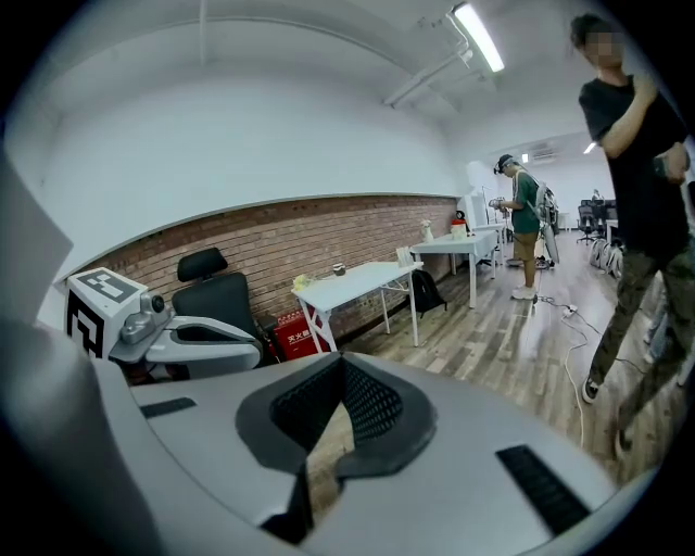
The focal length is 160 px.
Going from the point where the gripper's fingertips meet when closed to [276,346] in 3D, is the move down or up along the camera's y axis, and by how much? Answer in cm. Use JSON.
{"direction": "down", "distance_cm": 40.1}

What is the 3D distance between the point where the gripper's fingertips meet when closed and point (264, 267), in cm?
127.9

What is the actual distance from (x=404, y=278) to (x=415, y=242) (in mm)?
532

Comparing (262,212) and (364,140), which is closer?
(262,212)

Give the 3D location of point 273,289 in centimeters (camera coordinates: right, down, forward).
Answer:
(-58.2, 12.6, 125.8)

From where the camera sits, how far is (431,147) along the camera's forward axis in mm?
2171

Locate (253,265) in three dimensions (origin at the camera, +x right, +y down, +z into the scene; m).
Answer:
(-0.710, -0.064, 1.175)

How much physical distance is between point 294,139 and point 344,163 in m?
0.50

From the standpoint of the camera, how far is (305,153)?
47.46 inches

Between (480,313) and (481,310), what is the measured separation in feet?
0.23

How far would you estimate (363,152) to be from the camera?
58.77 inches

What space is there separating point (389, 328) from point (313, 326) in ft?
3.05

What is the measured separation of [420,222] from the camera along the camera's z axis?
7.145 ft

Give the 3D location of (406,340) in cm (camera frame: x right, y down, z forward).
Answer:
(57.9, 63.3, 144.7)

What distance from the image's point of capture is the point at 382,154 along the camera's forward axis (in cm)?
162.5

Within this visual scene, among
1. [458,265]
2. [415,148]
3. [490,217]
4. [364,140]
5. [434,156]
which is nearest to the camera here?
[364,140]

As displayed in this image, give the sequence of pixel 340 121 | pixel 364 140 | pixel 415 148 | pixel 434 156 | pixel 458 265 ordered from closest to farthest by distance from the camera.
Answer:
pixel 340 121
pixel 364 140
pixel 415 148
pixel 434 156
pixel 458 265

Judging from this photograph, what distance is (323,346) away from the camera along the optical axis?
1292mm

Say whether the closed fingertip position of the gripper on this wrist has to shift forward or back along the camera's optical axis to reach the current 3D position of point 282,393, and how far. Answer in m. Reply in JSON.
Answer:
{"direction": "back", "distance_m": 0.050}

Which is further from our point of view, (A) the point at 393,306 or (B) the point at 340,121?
(A) the point at 393,306

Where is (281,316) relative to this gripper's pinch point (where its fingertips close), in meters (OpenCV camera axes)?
(-0.513, 0.296, 1.164)

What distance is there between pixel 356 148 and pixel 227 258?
1588 mm

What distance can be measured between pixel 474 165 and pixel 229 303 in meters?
4.72

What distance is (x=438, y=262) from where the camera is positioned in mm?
2492

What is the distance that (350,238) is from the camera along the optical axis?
5.244 ft

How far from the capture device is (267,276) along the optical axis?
1232mm

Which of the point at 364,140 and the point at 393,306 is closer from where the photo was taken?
the point at 364,140
